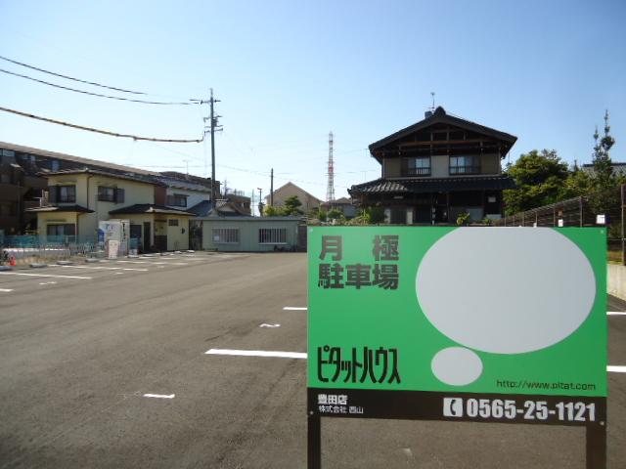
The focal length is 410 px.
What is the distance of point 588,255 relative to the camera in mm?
2041

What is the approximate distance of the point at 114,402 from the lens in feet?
12.4

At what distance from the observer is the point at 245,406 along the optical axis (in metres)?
3.66

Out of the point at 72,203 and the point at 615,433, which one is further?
the point at 72,203

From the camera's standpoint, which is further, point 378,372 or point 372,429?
point 372,429

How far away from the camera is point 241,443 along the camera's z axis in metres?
3.02

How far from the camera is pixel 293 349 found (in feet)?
18.1

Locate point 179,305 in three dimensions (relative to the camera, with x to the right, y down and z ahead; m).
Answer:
(-2.91, 1.55, 8.94)

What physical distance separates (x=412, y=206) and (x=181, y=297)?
14.0 metres

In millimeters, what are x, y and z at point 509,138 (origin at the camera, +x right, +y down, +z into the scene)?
(10005, -4915, 20906)

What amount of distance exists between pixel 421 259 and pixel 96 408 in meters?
3.22

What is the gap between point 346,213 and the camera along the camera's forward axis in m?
69.9

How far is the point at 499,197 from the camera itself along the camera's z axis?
20844 millimetres

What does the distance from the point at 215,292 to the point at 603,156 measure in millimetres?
25057

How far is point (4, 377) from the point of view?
4.46 metres

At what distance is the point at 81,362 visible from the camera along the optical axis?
16.3ft

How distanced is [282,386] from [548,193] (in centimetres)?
2825

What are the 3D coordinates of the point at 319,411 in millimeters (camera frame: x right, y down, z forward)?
(33, 932, 2150)

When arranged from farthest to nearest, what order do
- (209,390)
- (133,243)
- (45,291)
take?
(133,243) → (45,291) → (209,390)

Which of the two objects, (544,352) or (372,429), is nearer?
(544,352)

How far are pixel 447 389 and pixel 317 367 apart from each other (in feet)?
2.21

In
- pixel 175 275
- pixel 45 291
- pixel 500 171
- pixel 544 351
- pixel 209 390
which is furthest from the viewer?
pixel 500 171

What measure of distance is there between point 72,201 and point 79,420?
30.7 meters
